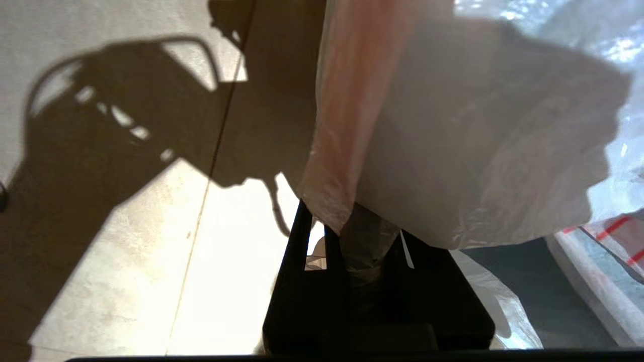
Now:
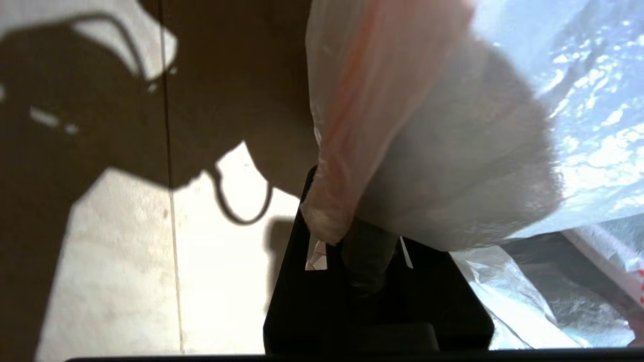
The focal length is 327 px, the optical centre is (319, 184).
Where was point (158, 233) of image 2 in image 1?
[177, 250]
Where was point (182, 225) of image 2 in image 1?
[200, 249]
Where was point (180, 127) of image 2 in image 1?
[226, 162]
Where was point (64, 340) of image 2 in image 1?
[59, 329]
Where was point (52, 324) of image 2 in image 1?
[54, 310]
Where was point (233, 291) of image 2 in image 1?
[227, 323]
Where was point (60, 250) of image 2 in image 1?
[86, 243]
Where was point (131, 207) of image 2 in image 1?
[160, 222]
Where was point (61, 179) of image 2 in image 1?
[109, 182]
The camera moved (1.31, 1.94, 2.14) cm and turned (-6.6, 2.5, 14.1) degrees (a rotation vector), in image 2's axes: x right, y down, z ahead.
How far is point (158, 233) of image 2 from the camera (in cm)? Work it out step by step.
In image 1: (177, 250)
Lens distortion: small
Without the rotation = (177, 250) rotated by (6.6, -2.5, -14.1) degrees = (179, 247)
Shift in x = 179 - 158 = 21 px
Pixels from centre = 179 - 319 = -140 px
Depth = (focal length · move right - pixels from centre · move ahead) / shift = (327 · 1.31 - (-140) · 2.14) / 21 = (428.37 - (-299.6)) / 21 = 727.97 / 21 = 34.7 cm
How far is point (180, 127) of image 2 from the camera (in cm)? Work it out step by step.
In image 1: (226, 162)
Lens distortion: small
Without the rotation = (226, 162) rotated by (6.6, -2.5, -14.1) degrees = (202, 149)
Shift in x = 202 - 180 = 22 px
Pixels from centre = 202 - 319 = -117 px
Depth = (focal length · move right - pixels from centre · move ahead) / shift = (327 · 1.31 - (-117) · 2.14) / 22 = (428.37 - (-250.38)) / 22 = 678.75 / 22 = 30.9 cm
